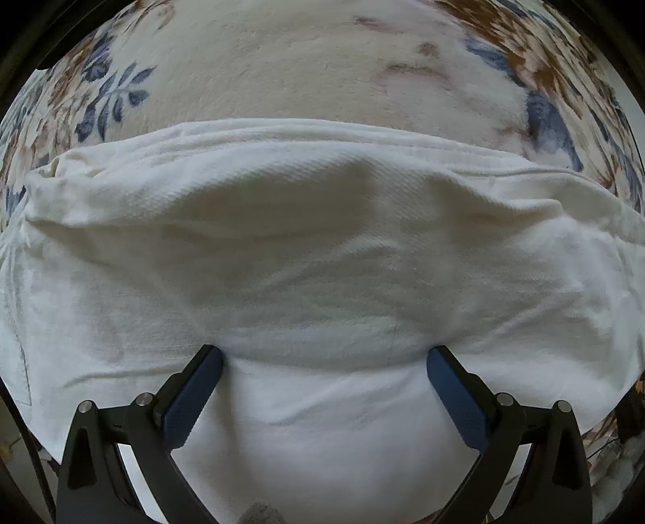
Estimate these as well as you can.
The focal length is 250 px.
Point to a floral bedspread.
282,72
7 in — is pixel 449,468 closer than that to the camera? (Y/N)
Y.
